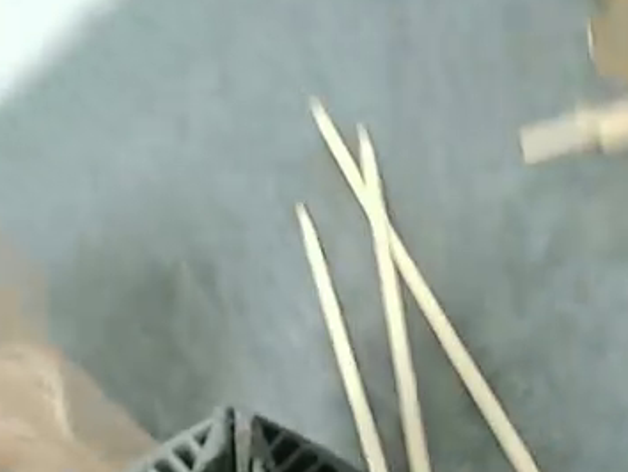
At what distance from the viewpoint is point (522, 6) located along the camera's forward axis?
0.291m

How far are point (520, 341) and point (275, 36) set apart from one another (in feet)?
0.556

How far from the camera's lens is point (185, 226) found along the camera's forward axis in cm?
32.4

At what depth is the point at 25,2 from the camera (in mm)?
435

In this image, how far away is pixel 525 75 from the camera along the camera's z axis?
27.9 cm

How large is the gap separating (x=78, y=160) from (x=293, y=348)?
6.23 inches

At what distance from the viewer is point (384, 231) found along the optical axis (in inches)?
10.66

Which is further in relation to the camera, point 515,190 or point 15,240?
point 15,240

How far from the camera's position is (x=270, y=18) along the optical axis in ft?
1.130

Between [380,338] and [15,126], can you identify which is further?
[15,126]

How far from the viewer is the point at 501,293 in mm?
248

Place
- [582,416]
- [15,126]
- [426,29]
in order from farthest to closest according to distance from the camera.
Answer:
[15,126], [426,29], [582,416]

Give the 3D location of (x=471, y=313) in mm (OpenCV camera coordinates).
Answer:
(49, 24, 249)

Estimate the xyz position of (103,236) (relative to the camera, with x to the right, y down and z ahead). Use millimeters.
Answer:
(-91, 0, 346)

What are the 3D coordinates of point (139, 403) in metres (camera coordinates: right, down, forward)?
(-0.067, 0.065, 0.304)

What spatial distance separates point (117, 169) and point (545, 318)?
7.94 inches

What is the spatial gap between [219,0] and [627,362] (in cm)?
23.6

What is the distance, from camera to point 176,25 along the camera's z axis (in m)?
0.372

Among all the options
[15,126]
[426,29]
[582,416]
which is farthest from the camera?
[15,126]

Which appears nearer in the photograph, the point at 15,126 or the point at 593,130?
the point at 593,130

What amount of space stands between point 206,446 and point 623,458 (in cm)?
14.6

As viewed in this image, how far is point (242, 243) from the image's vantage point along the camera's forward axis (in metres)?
0.303

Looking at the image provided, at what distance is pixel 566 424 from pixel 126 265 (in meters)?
0.191
